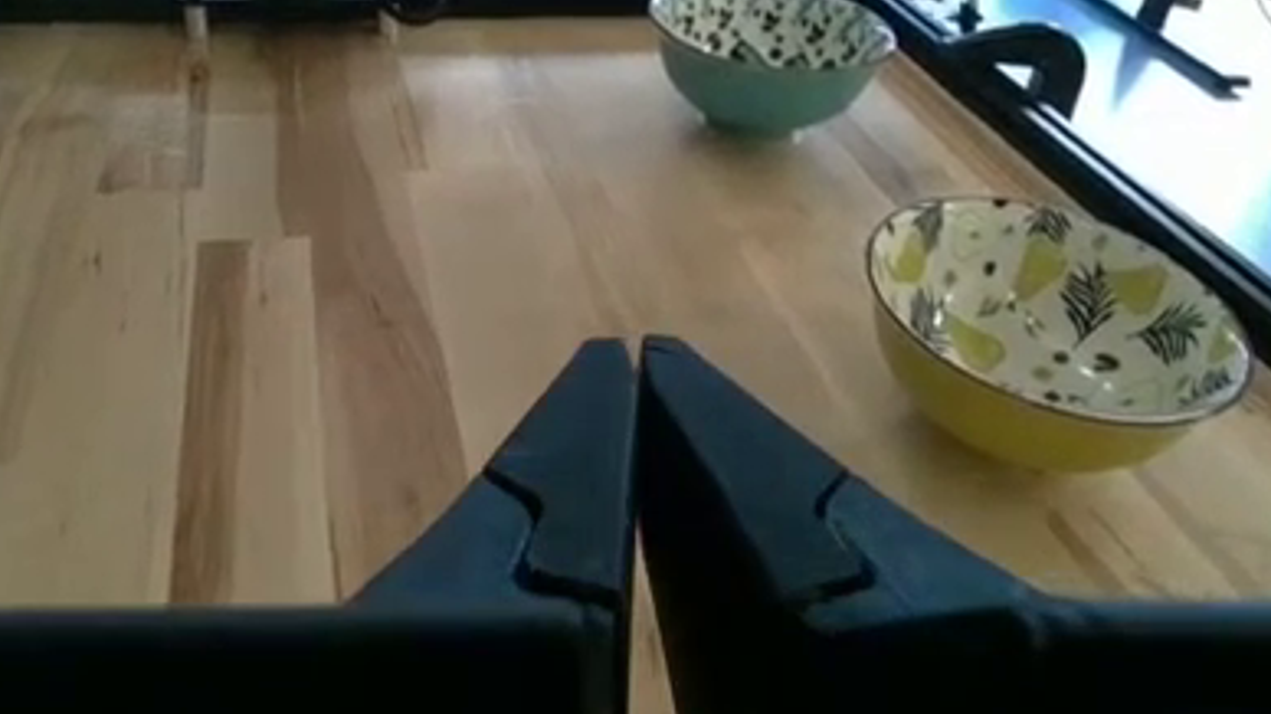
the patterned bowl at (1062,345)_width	11.7 centimeters
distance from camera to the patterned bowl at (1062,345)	39.0 centimeters
